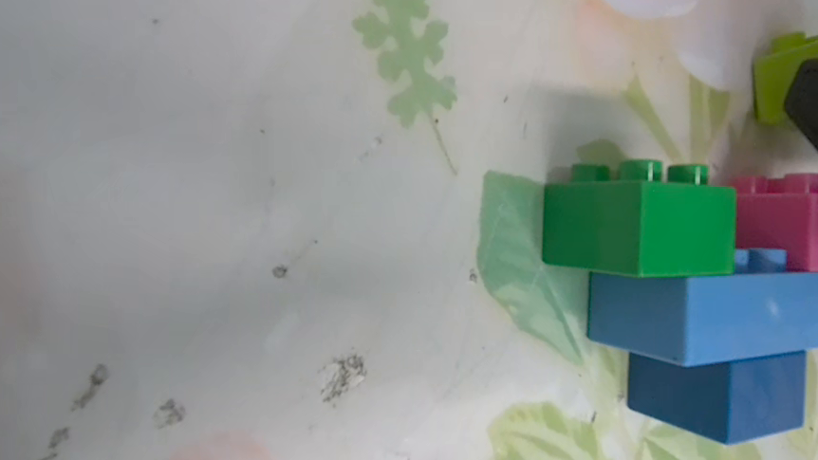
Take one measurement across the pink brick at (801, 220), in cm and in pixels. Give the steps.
True size ≈ 2.6 cm
Edge pixels: (801, 174), (801, 272)
Size in the image = 272 - 174 = 98 px
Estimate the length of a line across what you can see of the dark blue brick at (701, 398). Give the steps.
True size ≈ 4.6 cm
Edge pixels: (626, 400), (806, 397)
Size in the image = √((806 - 626)² + (400 - 397)²) = 180 px
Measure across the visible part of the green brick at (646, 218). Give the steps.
True size ≈ 4.5 cm
Edge pixels: (543, 216), (736, 220)
Size in the image = √((736 - 543)² + (220 - 216)²) = 193 px
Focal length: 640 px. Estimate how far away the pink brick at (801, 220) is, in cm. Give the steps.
Distance = focal length · true size / size in the image = 640 · 2.6 / 98 = 17.0 cm
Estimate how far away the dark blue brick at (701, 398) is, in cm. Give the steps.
Distance = focal length · true size / size in the image = 640 · 4.6 / 180 = 16.4 cm
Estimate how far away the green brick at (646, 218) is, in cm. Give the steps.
Distance = focal length · true size / size in the image = 640 · 4.5 / 193 = 14.9 cm
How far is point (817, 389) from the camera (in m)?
0.230
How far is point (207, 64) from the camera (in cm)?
12.0
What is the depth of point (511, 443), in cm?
16.0
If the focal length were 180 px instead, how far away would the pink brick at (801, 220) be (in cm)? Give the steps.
Distance = focal length · true size / size in the image = 180 · 2.6 / 98 = 4.8 cm
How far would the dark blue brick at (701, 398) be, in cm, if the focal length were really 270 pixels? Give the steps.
Distance = focal length · true size / size in the image = 270 · 4.6 / 180 = 6.9 cm
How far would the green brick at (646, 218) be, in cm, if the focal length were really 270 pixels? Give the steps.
Distance = focal length · true size / size in the image = 270 · 4.5 / 193 = 6.3 cm
